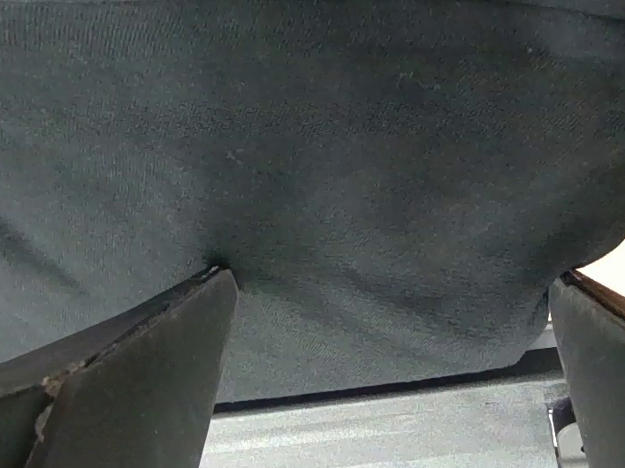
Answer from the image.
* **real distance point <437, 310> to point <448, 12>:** 3.1 in
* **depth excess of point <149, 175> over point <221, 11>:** 1.1 in
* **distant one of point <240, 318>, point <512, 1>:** point <240, 318>
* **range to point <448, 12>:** 4.1 in
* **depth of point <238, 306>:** 6.4 in
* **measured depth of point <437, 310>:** 5.9 in
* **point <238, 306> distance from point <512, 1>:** 4.2 in
